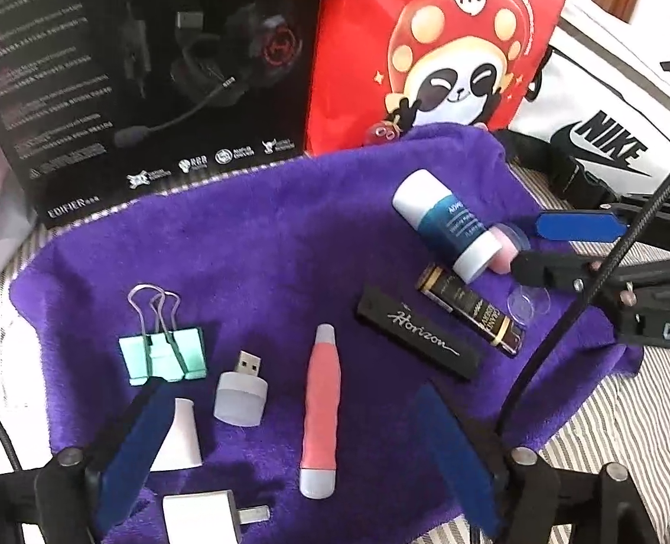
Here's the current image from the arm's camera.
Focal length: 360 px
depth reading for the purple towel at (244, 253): 21 cm
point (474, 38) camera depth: 22 cm
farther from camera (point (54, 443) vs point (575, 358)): point (575, 358)
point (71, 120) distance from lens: 16 cm
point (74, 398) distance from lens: 13 cm
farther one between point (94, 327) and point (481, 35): point (481, 35)
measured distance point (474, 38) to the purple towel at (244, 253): 23 cm
